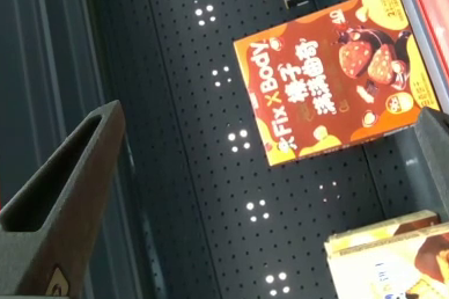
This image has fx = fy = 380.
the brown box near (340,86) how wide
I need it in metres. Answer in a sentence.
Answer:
My estimate is 0.169 meters.
